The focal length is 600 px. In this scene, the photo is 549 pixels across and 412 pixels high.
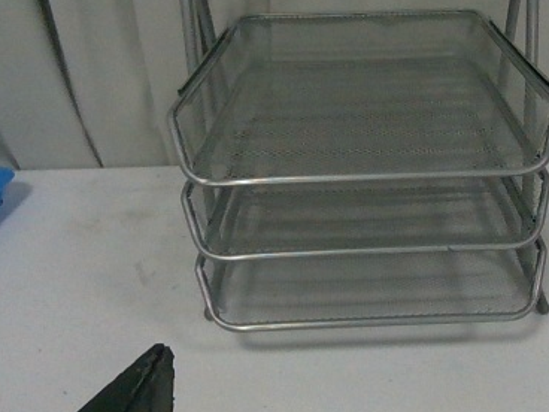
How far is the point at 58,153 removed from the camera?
760 mm

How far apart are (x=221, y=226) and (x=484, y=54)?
318 millimetres

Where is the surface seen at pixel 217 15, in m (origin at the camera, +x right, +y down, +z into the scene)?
(-0.060, -0.204, 0.649)

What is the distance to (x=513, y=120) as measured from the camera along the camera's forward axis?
46.5cm

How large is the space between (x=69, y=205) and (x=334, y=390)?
1.330ft

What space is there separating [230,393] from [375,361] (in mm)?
107

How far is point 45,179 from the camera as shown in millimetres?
748

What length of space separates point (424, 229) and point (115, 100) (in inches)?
15.19

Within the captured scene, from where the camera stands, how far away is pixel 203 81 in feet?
1.553

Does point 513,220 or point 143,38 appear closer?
point 513,220

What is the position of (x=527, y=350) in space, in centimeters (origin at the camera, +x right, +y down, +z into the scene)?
(19.1, 10.9, 42.8)

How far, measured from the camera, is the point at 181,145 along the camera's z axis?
0.400 m

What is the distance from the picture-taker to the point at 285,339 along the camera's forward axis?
464 mm

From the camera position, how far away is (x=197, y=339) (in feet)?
1.574

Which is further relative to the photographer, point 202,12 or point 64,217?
point 64,217

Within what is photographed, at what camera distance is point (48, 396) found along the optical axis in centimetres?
45.0

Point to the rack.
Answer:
[367, 148]

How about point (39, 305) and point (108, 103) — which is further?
point (108, 103)
